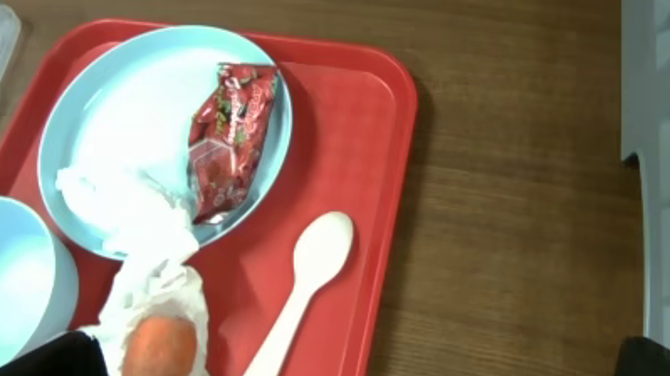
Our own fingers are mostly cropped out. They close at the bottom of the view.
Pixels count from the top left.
axial distance tip to the red tray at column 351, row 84 (mm):
316
the red wrapper offset from the gripper tips along pointing direction (mm):
278
TCP to the light blue plate at column 120, row 120 along tool axis (mm):
313
